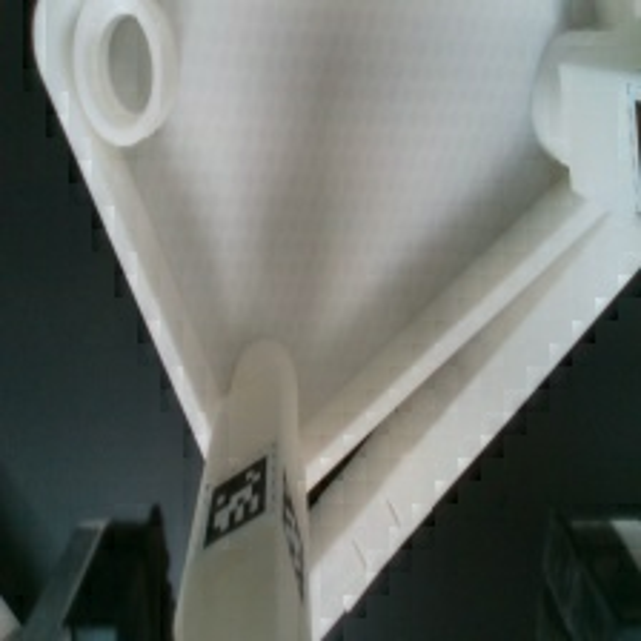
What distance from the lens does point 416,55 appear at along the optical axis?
8.01 inches

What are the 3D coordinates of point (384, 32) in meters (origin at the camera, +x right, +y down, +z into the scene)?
(0.027, -0.070, 0.201)

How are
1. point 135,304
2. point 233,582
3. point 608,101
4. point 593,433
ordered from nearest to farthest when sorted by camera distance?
point 233,582, point 608,101, point 135,304, point 593,433

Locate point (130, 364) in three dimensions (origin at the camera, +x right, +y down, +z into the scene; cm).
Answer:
(-9.6, 1.4, 22.3)

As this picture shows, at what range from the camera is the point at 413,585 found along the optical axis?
0.845ft

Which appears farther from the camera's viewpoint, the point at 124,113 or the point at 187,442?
the point at 187,442

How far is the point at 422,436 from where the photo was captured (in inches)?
8.29

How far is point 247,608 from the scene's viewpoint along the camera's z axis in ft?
0.38

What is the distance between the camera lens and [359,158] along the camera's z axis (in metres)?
0.21

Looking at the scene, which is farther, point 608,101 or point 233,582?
point 608,101

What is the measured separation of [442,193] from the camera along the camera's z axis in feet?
0.71

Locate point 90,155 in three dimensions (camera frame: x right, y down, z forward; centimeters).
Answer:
(-9.0, -3.4, 17.5)

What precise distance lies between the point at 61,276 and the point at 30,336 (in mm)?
24

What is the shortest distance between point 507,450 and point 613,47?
0.12 m

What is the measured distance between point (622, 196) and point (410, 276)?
3.47 inches

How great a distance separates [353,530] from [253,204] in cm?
9.9

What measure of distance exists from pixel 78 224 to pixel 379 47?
145 millimetres

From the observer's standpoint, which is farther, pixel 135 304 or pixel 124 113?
pixel 135 304

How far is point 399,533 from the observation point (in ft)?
0.71

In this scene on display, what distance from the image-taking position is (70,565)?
75 mm

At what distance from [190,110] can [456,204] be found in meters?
0.13

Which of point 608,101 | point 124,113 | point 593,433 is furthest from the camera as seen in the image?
point 593,433

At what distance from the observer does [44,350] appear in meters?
0.22
